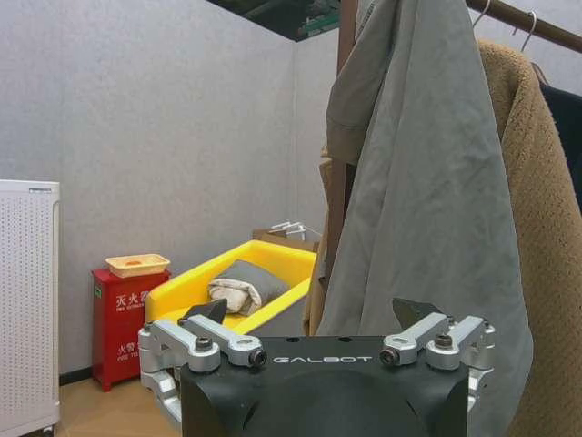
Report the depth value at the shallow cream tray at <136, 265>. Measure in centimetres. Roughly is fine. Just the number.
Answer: 184
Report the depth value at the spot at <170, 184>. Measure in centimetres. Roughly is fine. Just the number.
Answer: 211
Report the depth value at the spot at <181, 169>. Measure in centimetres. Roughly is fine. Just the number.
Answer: 215
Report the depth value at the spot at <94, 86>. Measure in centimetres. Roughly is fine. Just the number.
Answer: 177
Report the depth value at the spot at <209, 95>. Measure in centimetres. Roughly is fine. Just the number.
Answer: 221
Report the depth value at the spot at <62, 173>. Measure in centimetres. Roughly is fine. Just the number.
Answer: 172
